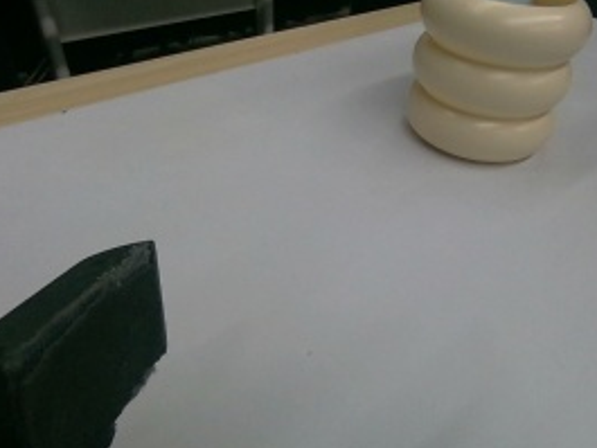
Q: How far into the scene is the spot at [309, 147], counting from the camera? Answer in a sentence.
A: The depth of the spot at [309, 147] is 31.7 cm.
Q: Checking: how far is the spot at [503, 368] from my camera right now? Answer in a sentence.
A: Seen from the camera, the spot at [503, 368] lies at a depth of 19.3 cm.
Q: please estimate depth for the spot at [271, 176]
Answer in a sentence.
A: The camera is separated from the spot at [271, 176] by 29.1 cm.
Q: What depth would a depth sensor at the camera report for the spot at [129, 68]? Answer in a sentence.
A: In camera coordinates, the spot at [129, 68] has a depth of 45.1 cm.
